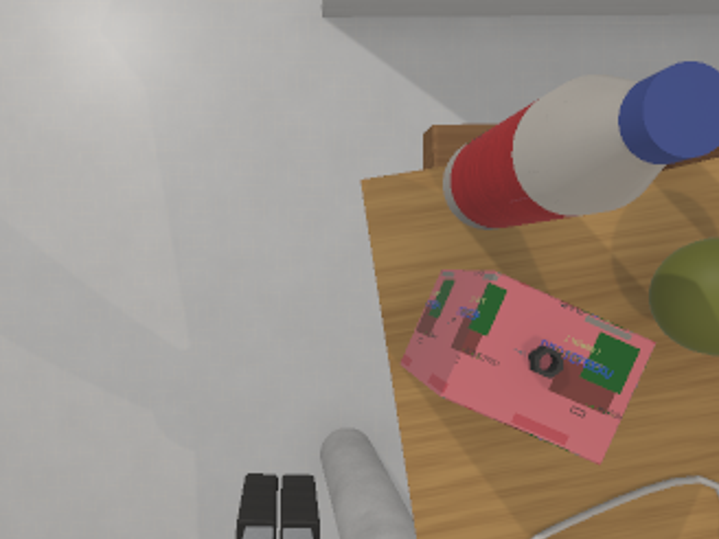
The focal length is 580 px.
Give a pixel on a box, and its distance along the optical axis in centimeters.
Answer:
[496, 375], 27.7 centimeters

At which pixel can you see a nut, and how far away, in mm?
[553,367], 277 mm

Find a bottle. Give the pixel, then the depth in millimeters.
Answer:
[588,145], 223 millimeters

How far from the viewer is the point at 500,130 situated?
0.935ft

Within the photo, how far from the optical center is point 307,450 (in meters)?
0.961

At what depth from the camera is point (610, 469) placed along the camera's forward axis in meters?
0.381

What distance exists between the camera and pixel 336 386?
96.7cm

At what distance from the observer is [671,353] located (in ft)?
1.267

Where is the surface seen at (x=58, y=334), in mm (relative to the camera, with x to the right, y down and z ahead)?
(-491, 106, 897)

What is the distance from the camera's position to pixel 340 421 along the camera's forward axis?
3.177 feet

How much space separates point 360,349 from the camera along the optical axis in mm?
972

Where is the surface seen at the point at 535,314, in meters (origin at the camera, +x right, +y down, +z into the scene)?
(0.080, 0.021, 0.280)

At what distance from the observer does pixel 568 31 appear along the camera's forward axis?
1020 millimetres
